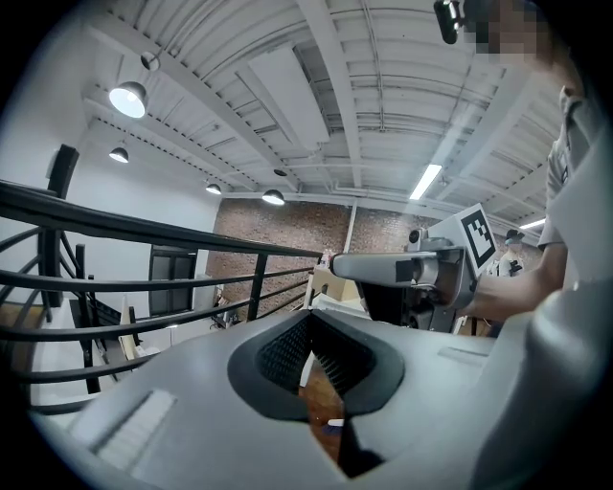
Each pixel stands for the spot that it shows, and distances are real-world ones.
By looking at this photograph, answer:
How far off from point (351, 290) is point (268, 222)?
4436mm

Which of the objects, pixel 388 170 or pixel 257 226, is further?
pixel 257 226

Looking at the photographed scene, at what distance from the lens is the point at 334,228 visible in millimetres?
4006

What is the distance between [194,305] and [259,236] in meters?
4.711

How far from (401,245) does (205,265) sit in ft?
24.547

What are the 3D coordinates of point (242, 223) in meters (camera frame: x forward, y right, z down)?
(5.314, -2.478, -0.652)

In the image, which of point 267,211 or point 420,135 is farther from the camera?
point 267,211

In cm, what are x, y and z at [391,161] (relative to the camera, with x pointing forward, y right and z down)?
(247.5, 170.3, -160.1)

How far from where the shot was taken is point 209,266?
18.604 feet

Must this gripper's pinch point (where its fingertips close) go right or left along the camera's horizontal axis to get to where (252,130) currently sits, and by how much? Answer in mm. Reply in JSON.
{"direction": "left", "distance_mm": 1082}

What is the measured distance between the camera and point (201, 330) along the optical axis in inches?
169.98

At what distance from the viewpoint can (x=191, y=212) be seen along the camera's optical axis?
187.97 inches

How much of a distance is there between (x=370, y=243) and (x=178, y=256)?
22.778ft

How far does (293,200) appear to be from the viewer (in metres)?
4.605

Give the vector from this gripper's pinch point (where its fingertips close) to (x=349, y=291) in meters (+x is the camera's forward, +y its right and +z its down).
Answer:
(0.694, 0.239, 0.247)

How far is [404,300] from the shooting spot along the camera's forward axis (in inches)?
5.76

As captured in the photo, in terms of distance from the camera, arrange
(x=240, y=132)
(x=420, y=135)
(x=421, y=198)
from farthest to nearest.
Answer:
(x=421, y=198), (x=240, y=132), (x=420, y=135)

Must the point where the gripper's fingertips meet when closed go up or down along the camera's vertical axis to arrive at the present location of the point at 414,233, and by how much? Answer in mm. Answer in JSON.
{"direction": "up", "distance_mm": 62}

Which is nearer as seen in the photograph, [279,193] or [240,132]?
[240,132]

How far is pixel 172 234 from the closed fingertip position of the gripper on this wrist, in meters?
0.602

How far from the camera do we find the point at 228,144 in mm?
2982

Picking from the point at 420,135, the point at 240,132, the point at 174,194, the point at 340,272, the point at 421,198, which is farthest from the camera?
the point at 174,194

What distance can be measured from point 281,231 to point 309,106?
11.804 feet

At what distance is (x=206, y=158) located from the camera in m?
3.337

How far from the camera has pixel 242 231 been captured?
5.256m

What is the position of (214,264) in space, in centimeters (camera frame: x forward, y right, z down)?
(555.7, -398.0, 104.8)

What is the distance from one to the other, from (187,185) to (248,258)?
3729 mm
